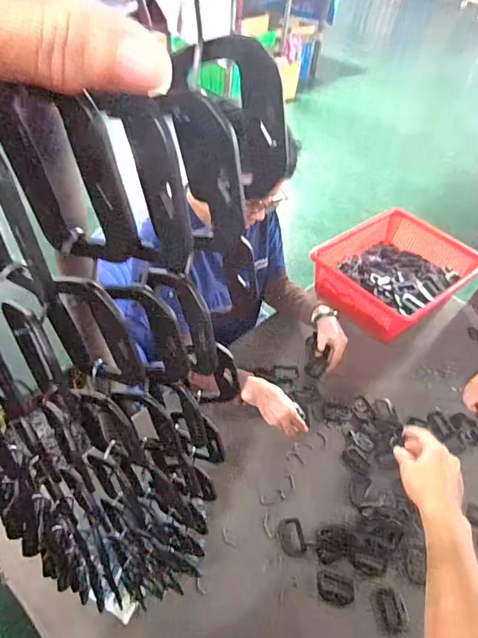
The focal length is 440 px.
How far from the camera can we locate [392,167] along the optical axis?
262.9 cm

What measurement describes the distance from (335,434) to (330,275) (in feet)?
1.306

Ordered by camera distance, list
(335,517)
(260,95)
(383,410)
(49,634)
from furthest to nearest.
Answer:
(383,410) → (335,517) → (49,634) → (260,95)

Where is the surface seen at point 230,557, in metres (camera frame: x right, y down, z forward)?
(-0.015, 0.407, 0.736)

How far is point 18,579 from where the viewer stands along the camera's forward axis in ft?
2.207

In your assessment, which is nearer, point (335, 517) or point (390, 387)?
point (335, 517)

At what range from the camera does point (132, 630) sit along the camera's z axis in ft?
2.123

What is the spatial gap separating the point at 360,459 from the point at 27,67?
2.945 ft

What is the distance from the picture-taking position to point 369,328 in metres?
1.080

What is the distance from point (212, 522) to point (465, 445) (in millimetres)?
554

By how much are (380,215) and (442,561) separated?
3.466 feet

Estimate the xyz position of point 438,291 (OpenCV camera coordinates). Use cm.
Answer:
(49.3, -6.4, 111.2)

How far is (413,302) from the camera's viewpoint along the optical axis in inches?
43.24

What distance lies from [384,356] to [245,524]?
1.688 feet

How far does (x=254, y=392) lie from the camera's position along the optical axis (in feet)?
2.815

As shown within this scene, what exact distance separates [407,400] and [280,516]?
0.421 metres

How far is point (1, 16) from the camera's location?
0.302ft

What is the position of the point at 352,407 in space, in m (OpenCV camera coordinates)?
(0.248, 0.196, 0.967)

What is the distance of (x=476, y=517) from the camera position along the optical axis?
826mm

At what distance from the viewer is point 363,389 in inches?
41.43

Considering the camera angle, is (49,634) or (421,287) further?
(421,287)

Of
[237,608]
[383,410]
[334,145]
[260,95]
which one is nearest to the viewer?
[260,95]

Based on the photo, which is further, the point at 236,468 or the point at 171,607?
the point at 236,468
